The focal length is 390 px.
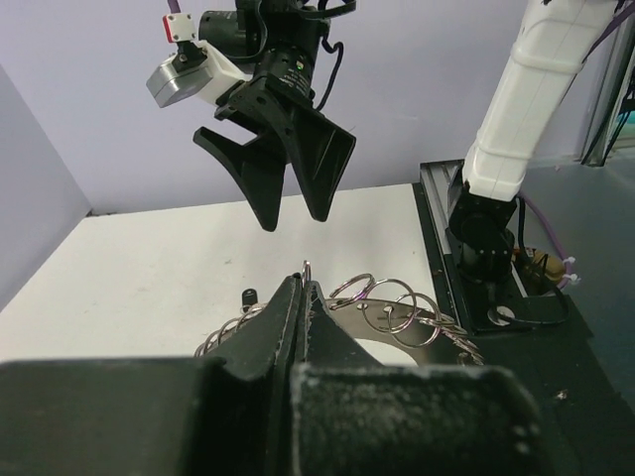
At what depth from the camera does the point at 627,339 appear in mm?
426

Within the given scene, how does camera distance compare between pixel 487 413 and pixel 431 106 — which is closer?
pixel 487 413

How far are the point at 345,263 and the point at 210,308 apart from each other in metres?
0.211

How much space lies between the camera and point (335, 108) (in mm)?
703

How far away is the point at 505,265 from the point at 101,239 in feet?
2.358

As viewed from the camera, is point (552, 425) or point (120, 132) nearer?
point (552, 425)

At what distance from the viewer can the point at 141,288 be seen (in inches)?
24.95

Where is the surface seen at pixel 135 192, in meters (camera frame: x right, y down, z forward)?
(-0.397, -0.109, 0.857)

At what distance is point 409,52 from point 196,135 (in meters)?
0.427

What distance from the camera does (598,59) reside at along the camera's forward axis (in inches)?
23.83

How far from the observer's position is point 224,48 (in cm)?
37.4

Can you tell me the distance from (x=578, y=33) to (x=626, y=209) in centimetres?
39.5

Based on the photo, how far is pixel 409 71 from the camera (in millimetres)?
655

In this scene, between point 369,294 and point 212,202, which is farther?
point 212,202

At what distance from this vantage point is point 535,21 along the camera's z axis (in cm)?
31.8

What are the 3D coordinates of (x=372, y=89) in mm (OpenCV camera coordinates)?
(100, -266, 679)

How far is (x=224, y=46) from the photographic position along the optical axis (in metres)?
0.373

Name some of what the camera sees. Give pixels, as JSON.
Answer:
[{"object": "keyring", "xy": [402, 309]}]
